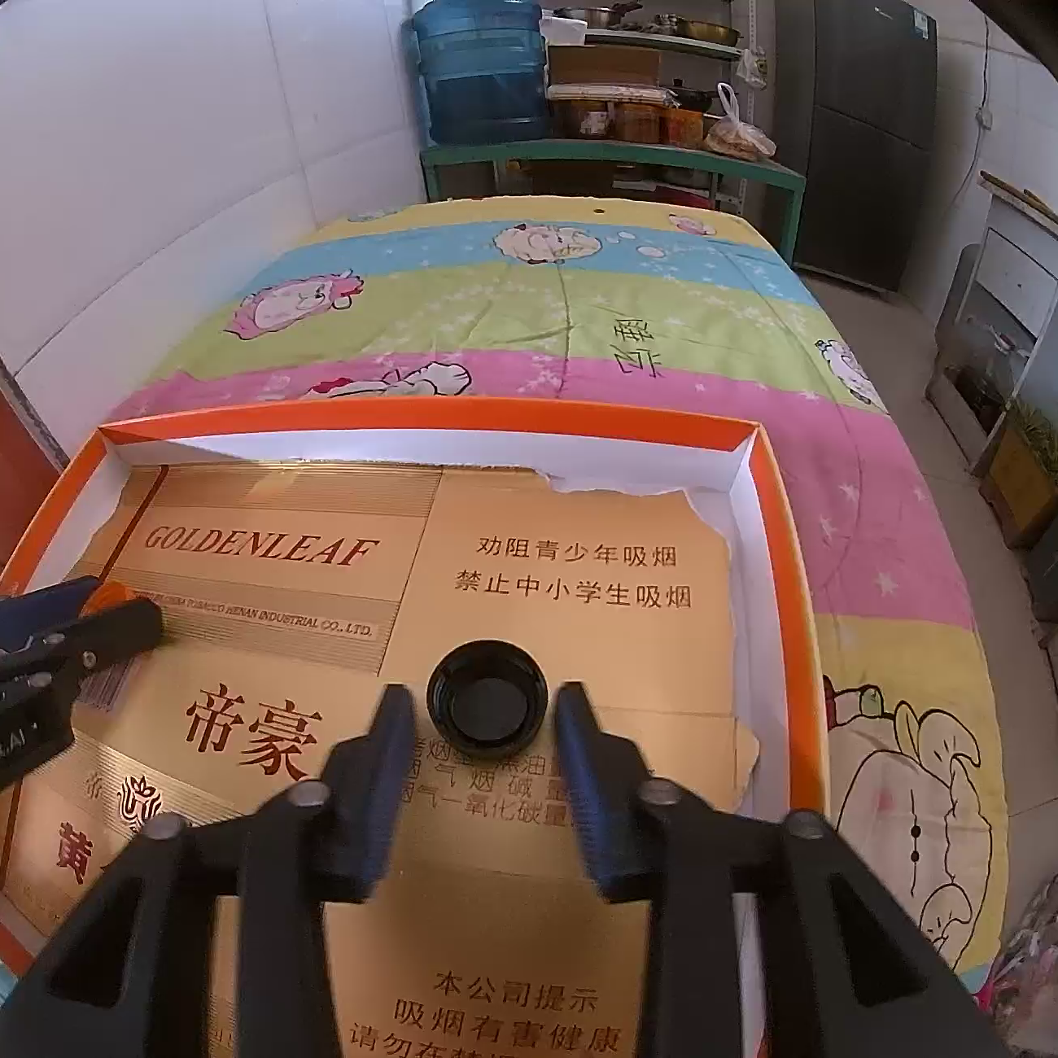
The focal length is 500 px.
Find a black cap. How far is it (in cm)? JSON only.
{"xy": [486, 696], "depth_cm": 12.2}
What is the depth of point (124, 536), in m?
0.187
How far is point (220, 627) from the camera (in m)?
0.151
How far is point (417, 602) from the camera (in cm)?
15.3
